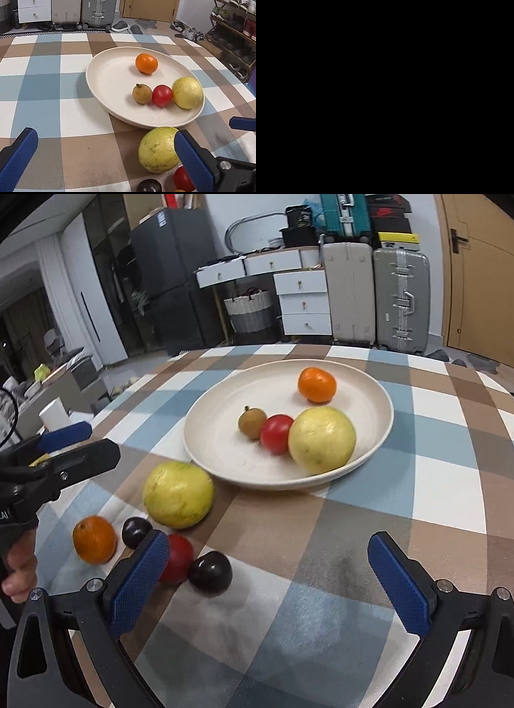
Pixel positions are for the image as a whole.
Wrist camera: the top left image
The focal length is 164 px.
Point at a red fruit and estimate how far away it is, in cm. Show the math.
Pixel: (162, 96)
Opposite edges: (162, 84), (162, 107)
Size in the image = 107 - 84 = 23 px
Actual size ≈ 3.8 cm
Distance from the camera = focal length × actual size / size in the image = 164 × 3.8 / 23 = 27.1 cm
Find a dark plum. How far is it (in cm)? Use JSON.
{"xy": [148, 190], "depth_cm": 13.7}
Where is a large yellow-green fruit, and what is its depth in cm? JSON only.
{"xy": [156, 153], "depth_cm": 15.3}
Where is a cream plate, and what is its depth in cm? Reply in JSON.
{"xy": [110, 80], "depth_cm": 30.4}
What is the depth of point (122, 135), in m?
0.22
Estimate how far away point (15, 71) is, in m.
0.30
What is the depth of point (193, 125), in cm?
24.3
